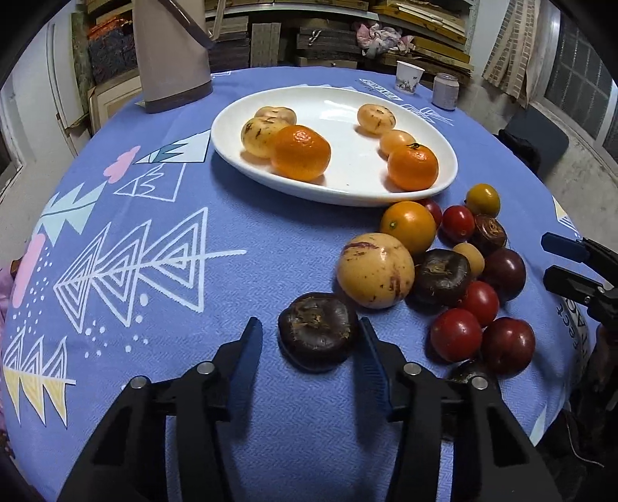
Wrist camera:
camera-to-surface at [326, 312] distance: 11.2 cm
viewer distance to the white plate at [444, 182]: 16.6 cm
the dark fruit at [317, 330]-to-surface at [165, 204] depth gap: 7.0 cm
the surface at [219, 147] camera distance: 16.4 cm
